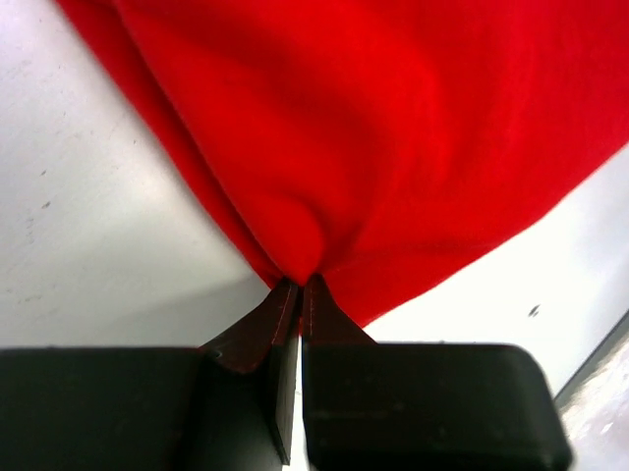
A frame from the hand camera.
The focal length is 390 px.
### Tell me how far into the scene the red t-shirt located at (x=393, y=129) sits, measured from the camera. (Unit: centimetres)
Maybe 14 cm.

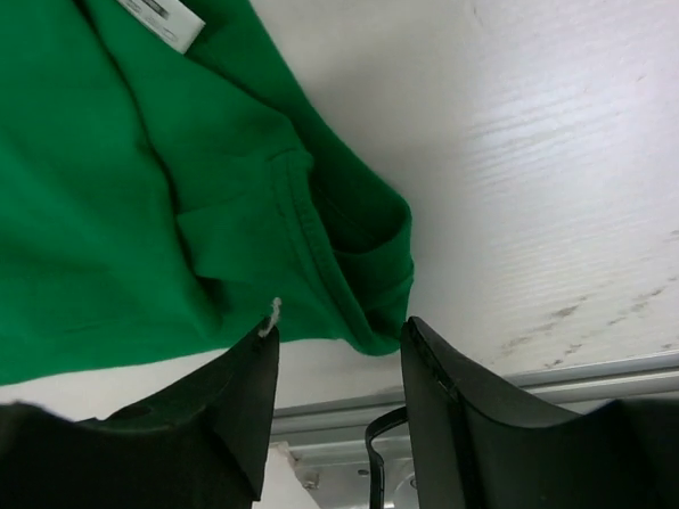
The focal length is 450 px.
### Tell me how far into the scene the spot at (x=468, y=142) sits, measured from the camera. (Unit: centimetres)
Maybe 14 cm.

